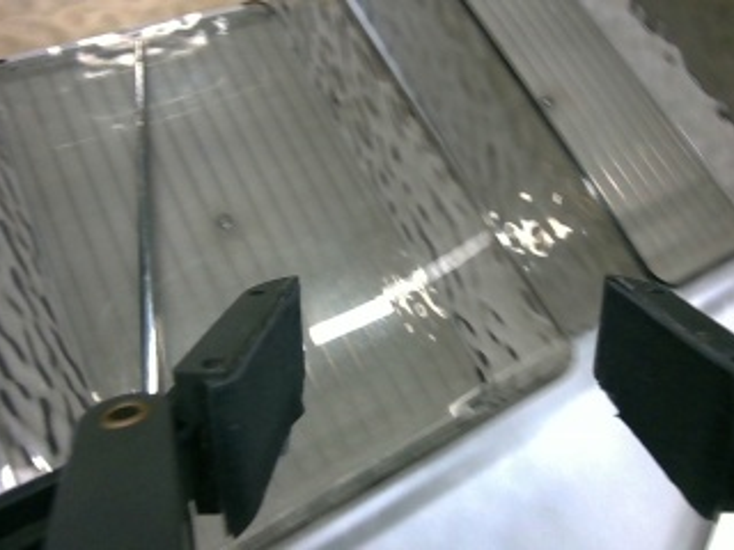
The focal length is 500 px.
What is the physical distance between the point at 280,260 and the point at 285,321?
14.9 cm

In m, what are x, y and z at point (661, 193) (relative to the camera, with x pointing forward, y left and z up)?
(0.274, -0.172, 0.047)

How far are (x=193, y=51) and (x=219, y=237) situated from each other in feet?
0.371

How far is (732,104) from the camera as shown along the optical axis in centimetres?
25.7

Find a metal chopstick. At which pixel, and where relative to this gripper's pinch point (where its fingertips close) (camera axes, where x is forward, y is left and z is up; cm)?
(143,230), offset (12.3, 12.1, 2.8)

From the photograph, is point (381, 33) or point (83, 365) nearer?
point (83, 365)

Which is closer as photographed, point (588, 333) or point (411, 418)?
point (411, 418)

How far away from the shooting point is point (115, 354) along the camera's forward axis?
21.4cm

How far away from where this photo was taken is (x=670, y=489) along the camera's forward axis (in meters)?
0.214

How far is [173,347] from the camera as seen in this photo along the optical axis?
0.217 m

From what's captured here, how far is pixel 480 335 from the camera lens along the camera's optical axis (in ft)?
0.758

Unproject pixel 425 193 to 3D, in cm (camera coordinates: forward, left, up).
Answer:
(25.2, -3.0, 4.1)

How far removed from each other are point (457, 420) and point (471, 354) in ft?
0.101

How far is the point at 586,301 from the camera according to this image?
0.241 m

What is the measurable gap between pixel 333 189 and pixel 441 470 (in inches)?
5.59

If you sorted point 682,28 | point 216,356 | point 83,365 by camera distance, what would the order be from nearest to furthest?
1. point 216,356
2. point 83,365
3. point 682,28

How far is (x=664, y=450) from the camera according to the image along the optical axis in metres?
0.079

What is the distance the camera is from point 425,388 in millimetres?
220
